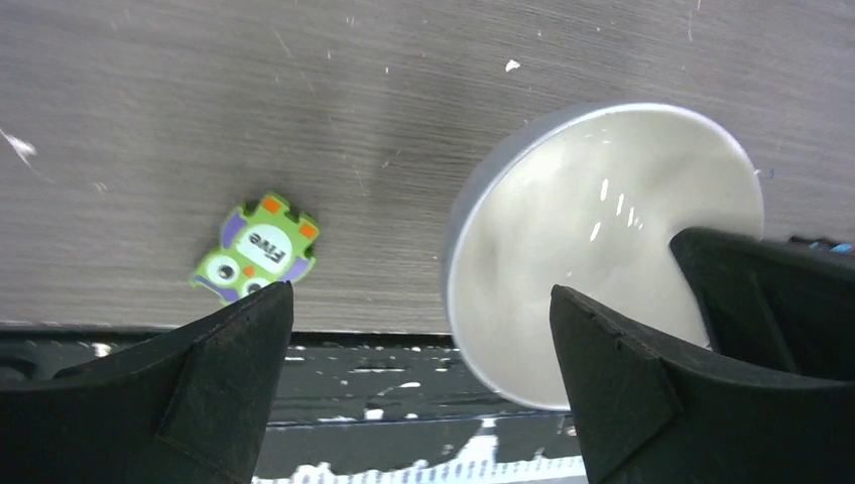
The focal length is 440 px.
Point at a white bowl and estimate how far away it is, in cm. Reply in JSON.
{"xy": [613, 173], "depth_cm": 17.2}
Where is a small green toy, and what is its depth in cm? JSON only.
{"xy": [262, 256], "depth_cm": 25.2}
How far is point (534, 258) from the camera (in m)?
0.182
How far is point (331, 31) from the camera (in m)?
0.248
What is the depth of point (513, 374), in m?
0.160
